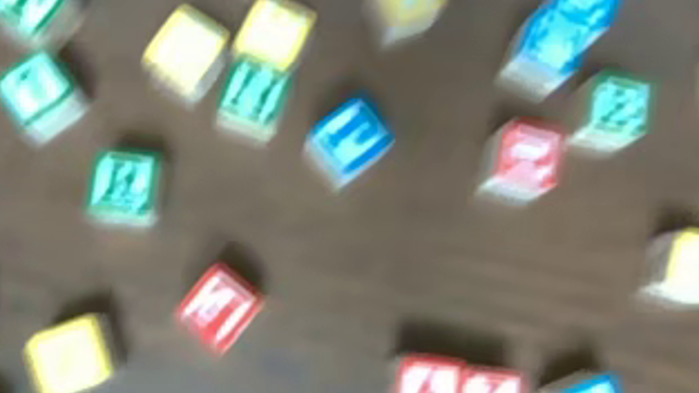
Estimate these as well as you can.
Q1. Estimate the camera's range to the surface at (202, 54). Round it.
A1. It's roughly 36cm from the lens.

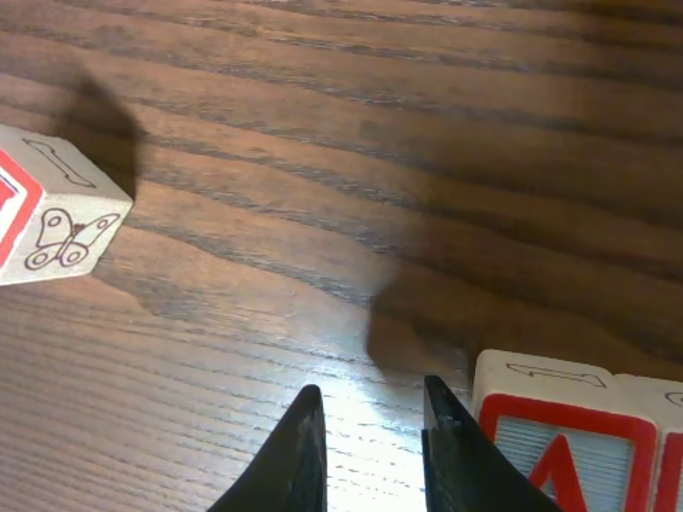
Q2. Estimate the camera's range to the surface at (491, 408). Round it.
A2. It's roughly 8cm from the lens.

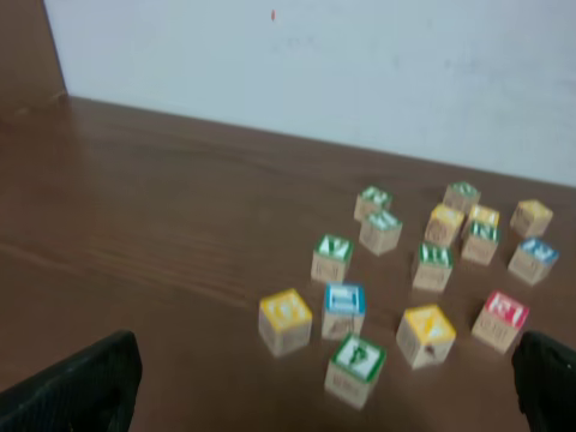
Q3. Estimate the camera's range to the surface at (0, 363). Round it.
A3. It's roughly 28cm from the lens.

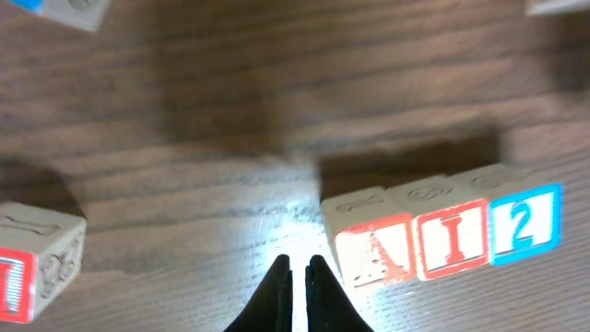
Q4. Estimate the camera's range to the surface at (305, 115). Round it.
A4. It's roughly 13cm from the lens.

